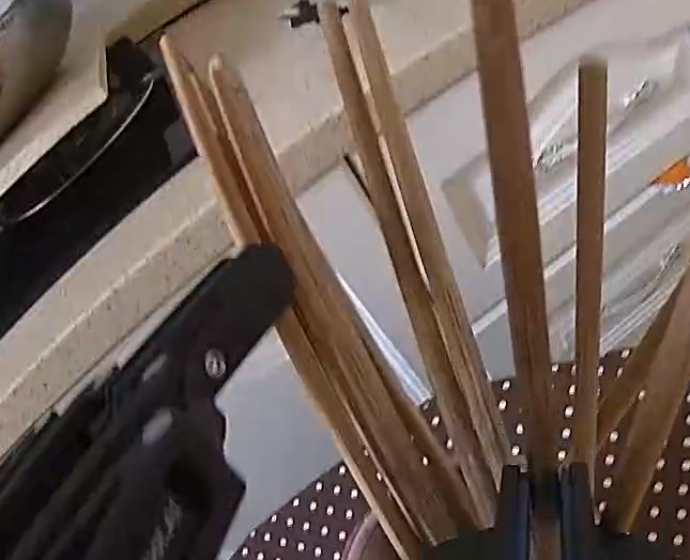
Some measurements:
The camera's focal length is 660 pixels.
> Camera-to-point at (243, 36) range?
(A) 0.398m (B) 0.640m
(B) 0.640m
> what is distance between the point at (143, 265) and the point at (90, 353)
(A) 0.080m (B) 0.170m (C) 0.361m
(A) 0.080m
> For the point at (110, 17) and the point at (143, 265), whose distance to the camera is larger?
(A) the point at (110, 17) (B) the point at (143, 265)
(A) the point at (110, 17)
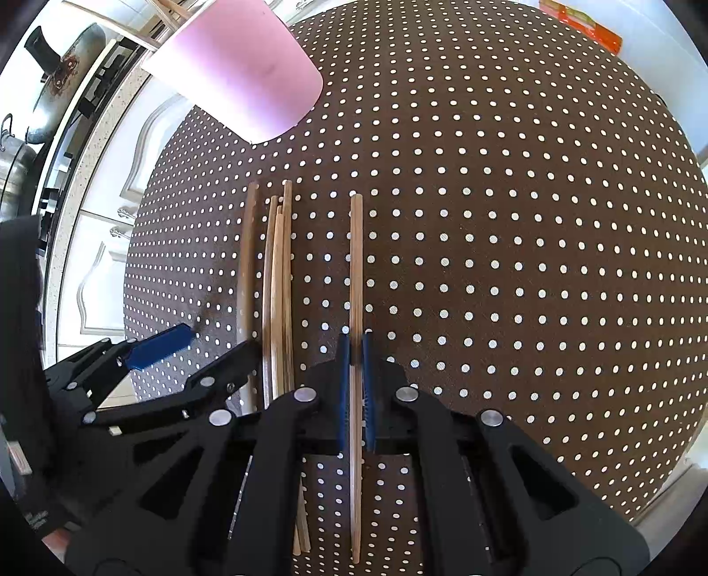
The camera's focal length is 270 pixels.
> Camera-to-point at (540, 399) range?
(A) 0.194m (B) 0.115m
(B) 0.115m
> what is distance between the point at (490, 257) and the point at (477, 367)
(A) 0.031m (B) 0.061m (C) 0.043m
(B) 0.061m
> For the point at (523, 139) and the point at (338, 156), whose distance to the camera is larger?
(A) the point at (523, 139) (B) the point at (338, 156)
(B) the point at (338, 156)
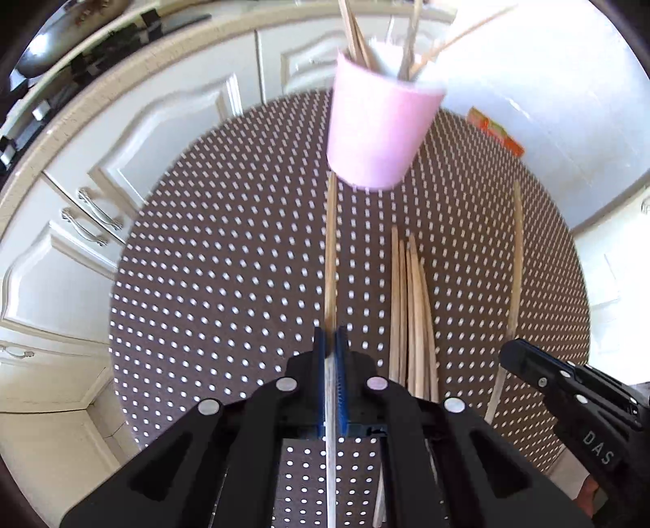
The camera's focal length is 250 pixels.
> Camera-to-point at (417, 267) range?
(A) 0.197m (B) 0.330m
(A) 0.197m
> what is distance between the point at (417, 267) and the point at (427, 230)
(A) 0.045m (B) 0.029m
(A) 0.045m
> For the point at (303, 480) and the point at (372, 166), whose distance to the camera is larger?
(A) the point at (303, 480) (B) the point at (372, 166)
(B) the point at (372, 166)
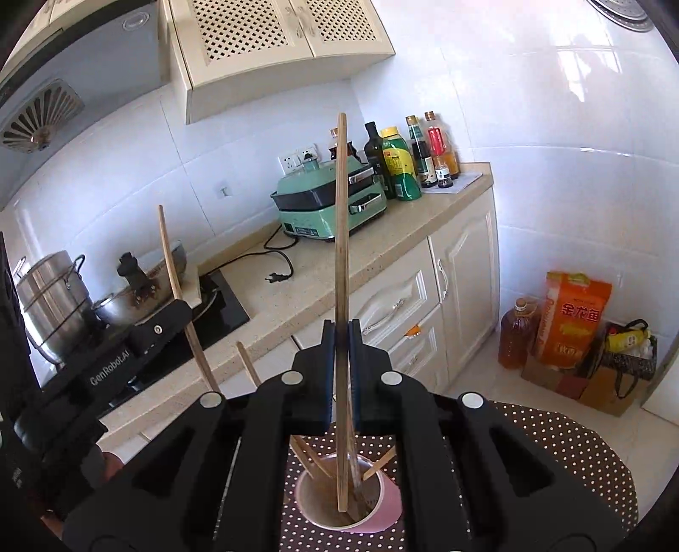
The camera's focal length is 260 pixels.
> Camera-to-point at (405, 80) range?
(A) 0.796m (B) 0.370m
(A) 0.796m
> what is distance between the point at (423, 197) and the point at (483, 187)
(A) 0.598m (B) 0.220m (C) 0.362m
(B) 0.220m
> For the point at (427, 117) and the point at (305, 140), whose distance to the camera is larger?
(A) the point at (427, 117) (B) the point at (305, 140)
(B) the point at (305, 140)
